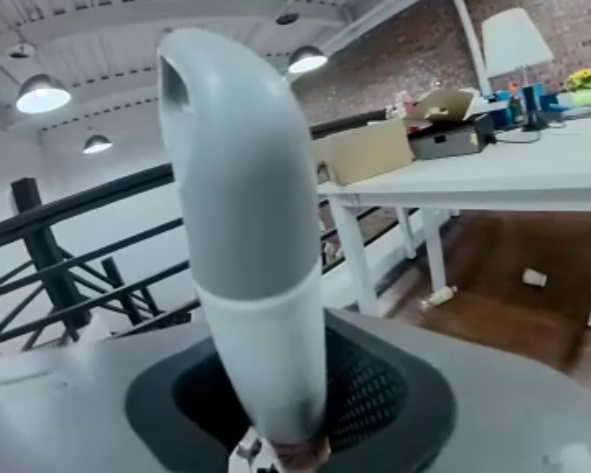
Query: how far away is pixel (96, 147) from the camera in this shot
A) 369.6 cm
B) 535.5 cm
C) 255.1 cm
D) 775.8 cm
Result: A
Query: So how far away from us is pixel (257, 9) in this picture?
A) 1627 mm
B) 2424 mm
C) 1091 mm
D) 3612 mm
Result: B
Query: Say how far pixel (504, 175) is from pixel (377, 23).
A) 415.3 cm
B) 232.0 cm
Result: A
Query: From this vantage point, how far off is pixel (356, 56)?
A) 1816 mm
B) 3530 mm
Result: B
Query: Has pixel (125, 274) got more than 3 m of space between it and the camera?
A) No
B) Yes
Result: B
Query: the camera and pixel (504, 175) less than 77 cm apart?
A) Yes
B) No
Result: A
